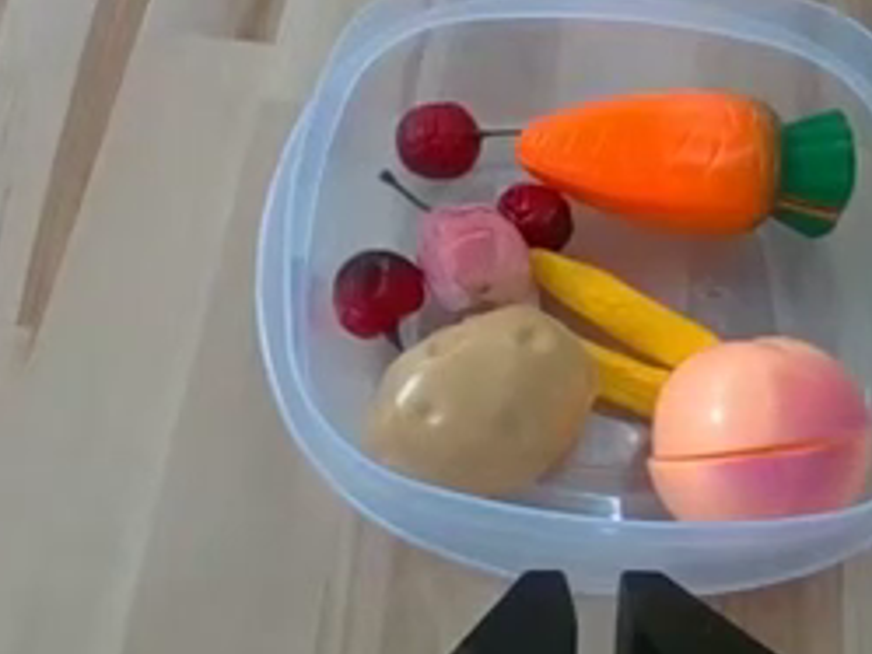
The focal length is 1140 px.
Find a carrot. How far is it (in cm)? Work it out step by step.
Position in the image: (684, 159)
Endpoints: (519, 157), (852, 166)
Size in pixels = √((852 − 519)² + (166 − 157)²) = 333 px
Physical size ≈ 9.0 cm
Depth = focal length × physical size / size in pixels = 1140 × 9.0 / 333 = 30.8 cm
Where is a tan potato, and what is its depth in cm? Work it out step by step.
Position in the image: (481, 407)
Endpoints: (393, 365), (579, 427)
Size in pixels = √((579 − 393)² + (427 − 365)²) = 196 px
Physical size ≈ 4.8 cm
Depth = focal length × physical size / size in pixels = 1140 × 4.8 / 196 = 27.9 cm
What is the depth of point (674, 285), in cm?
33.3
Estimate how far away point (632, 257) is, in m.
0.336
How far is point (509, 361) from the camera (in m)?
0.275
